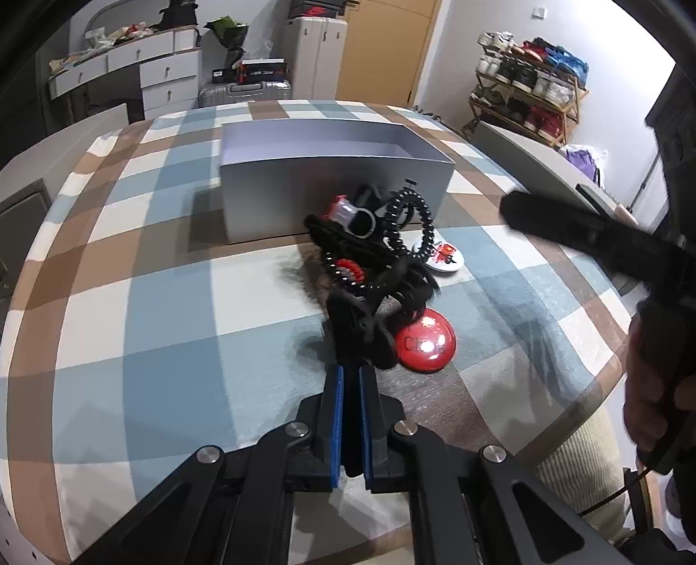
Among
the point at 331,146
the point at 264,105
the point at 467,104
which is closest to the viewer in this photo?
the point at 331,146

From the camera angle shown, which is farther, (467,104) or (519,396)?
(467,104)

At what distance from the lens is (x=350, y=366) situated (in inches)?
5.25

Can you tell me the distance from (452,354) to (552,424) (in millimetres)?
92

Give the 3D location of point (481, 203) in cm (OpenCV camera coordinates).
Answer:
(16.1, -9.8, 31.1)

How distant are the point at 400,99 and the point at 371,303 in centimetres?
263.3

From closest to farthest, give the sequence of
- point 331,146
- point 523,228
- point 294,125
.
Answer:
point 523,228 < point 294,125 < point 331,146

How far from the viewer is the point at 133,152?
300 mm

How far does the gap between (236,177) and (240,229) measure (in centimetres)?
4.1

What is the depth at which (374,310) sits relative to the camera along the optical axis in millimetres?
141

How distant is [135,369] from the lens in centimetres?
12.2

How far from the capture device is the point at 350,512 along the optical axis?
0.317 ft

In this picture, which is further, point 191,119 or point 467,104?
point 467,104

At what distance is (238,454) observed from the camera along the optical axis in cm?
6.7

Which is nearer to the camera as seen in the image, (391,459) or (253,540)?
(253,540)

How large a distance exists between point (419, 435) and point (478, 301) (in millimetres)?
152

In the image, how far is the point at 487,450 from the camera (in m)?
0.061

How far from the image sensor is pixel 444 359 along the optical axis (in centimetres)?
15.4

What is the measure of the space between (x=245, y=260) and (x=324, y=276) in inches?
2.22

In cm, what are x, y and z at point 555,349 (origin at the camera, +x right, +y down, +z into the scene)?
(16.6, 5.0, 17.9)

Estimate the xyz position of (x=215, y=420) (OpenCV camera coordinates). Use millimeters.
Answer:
(-65, 66, 116)

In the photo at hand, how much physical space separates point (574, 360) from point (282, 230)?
258mm

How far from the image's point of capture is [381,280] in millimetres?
144
